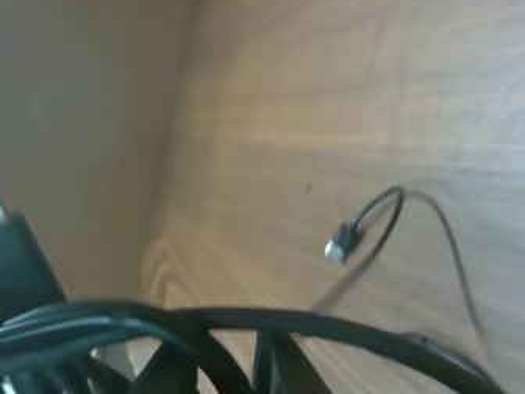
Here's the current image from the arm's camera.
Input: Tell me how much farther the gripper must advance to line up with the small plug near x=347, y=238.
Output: 23.3 centimetres
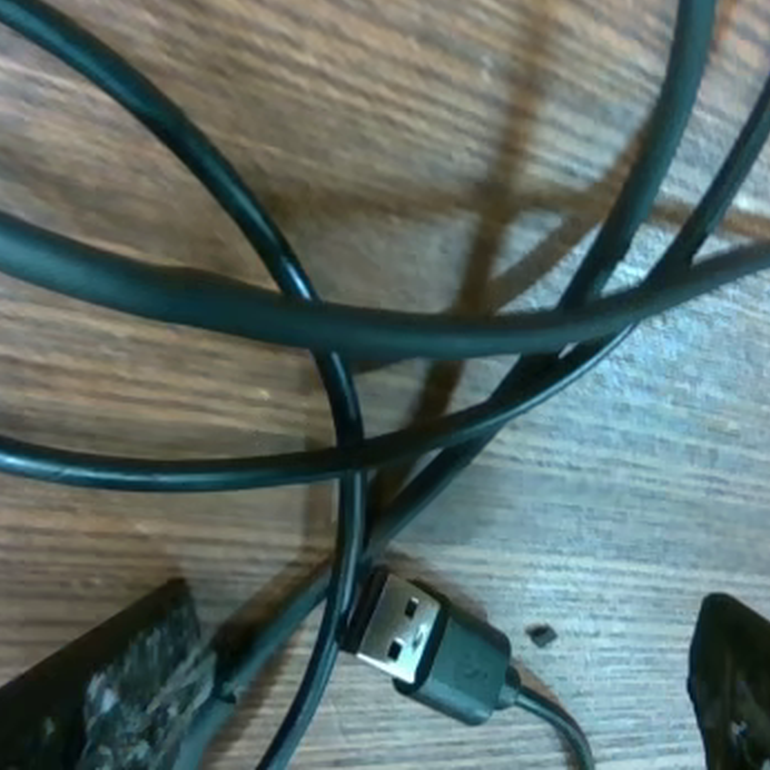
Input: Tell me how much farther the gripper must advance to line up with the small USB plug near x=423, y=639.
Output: 0.9 centimetres
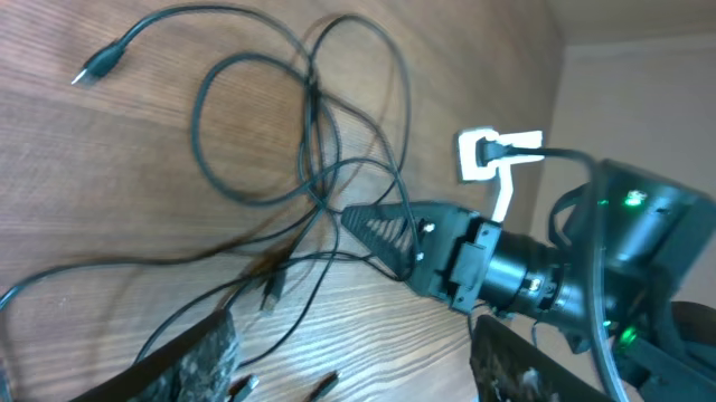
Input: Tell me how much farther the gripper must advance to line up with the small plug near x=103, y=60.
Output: 12.2 centimetres
